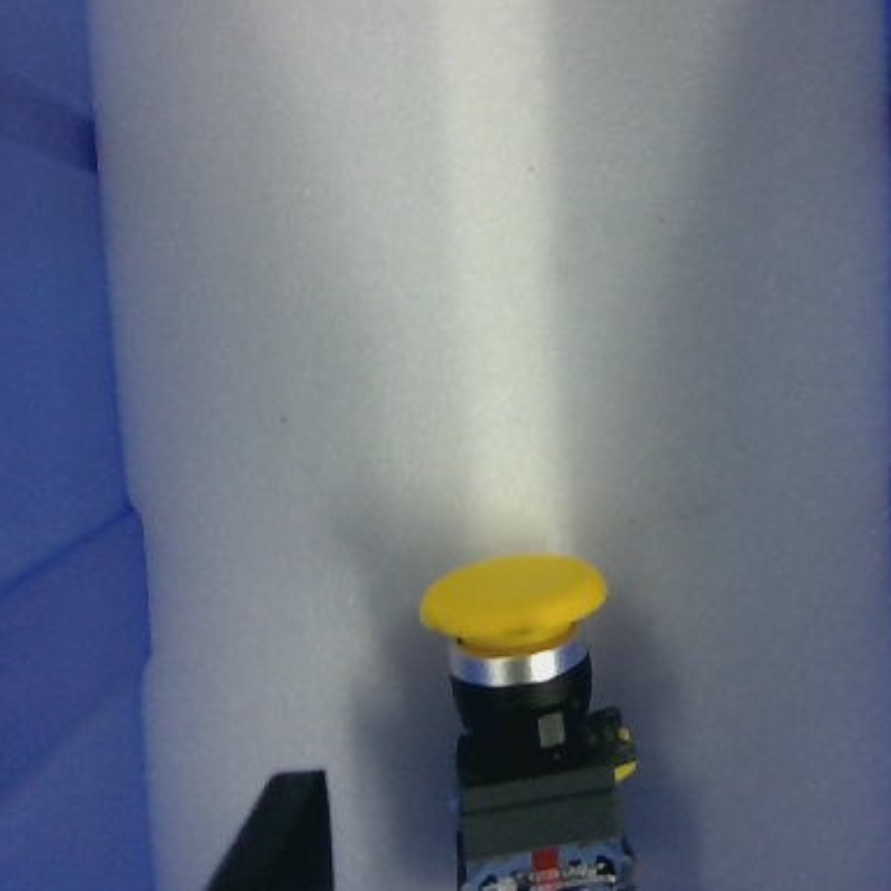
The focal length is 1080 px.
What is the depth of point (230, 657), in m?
0.24
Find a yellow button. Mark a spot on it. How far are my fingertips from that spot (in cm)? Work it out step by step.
Where the fingertips would meet: at (652, 792), depth ≈ 16.0 cm
Yellow button: at (509, 606), depth ≈ 21.6 cm
Forward = object depth - fingertip depth = 21.6 - 16.0 = 5.6 cm
Right of the fingertips ≈ -2.5 cm
Down from the fingertips ≈ -1.7 cm
Distance = √(forward² + right² + down²) = √(5.6² + (-2.5)² + (-1.7)²) = 6.4 cm
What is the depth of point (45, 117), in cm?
19.7
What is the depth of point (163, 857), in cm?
23.8
